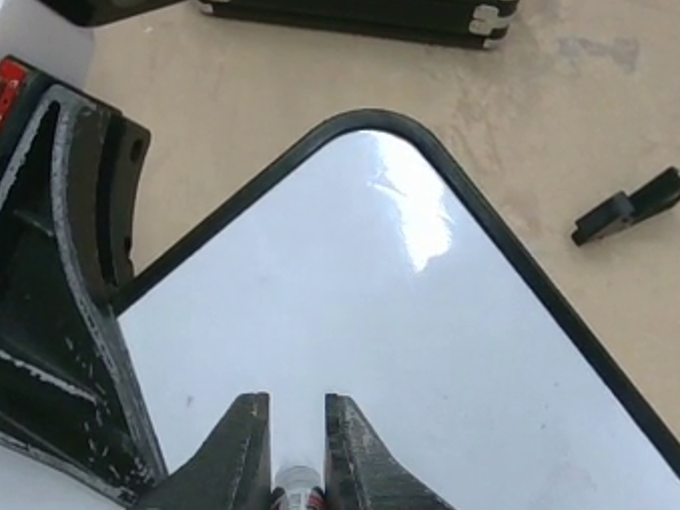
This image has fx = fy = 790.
For this image, determine the depth of the spot at column 273, row 33.
=> About 52.9 cm.
What's the depth to the spot at column 167, row 123?
=> About 48.7 cm.
Is the separation between the spot at column 634, row 23 and the camera under 20 cm? (Y/N)
=> N.
